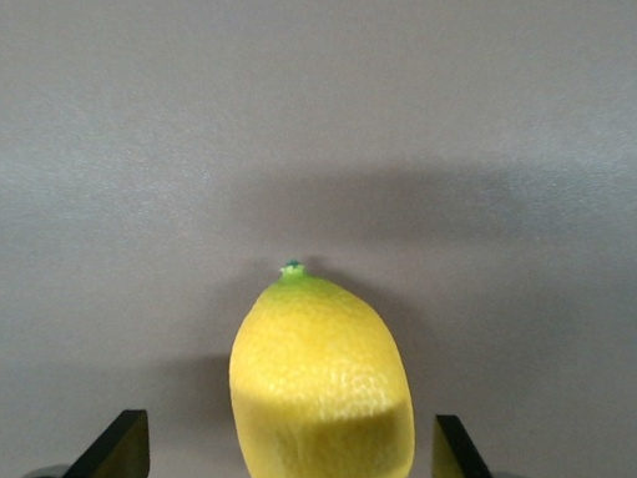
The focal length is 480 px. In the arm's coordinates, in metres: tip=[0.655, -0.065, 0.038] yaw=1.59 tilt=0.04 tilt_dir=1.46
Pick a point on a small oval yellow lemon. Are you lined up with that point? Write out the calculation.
Small oval yellow lemon: at (322, 407)
Where the gripper would land: (291, 437)
Offset right in the picture ~ 0.010 m
Offset up in the picture ~ 0.018 m
Picture right, in the arm's axes = (cos(yaw), sin(yaw)) = (cos(1.59), sin(1.59)) = (-0.019, 1.000)
Picture up, in the arm's axes = (-sin(yaw), cos(yaw)) = (-1.000, -0.019)
Move = offset right * picture right + offset up * picture up = 0.010 * (-0.019, 1.000) + 0.018 * (-1.000, -0.019) = (-0.018, 0.010) m
Goal = tip + move = (0.655, -0.065) + (-0.018, 0.010) = (0.637, -0.055) m
Length of the move = sqrt((-0.018)**2 + 0.010**2) = 0.021 m
Lined up (within 0.02 m)? 0.021 >= 0.02, so no
